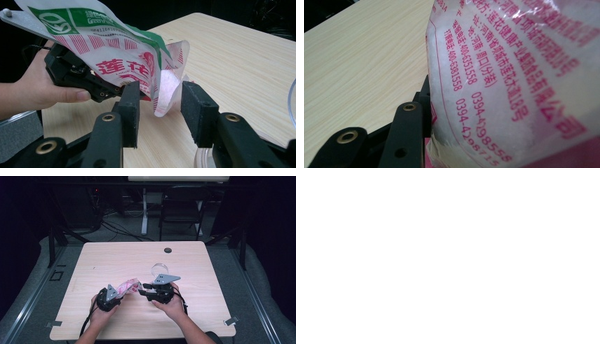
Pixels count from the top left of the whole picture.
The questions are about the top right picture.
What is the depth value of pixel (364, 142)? 61 mm
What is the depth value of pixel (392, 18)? 294 mm
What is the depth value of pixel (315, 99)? 220 mm
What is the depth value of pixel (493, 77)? 62 mm
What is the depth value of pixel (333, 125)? 188 mm
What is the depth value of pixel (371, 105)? 192 mm
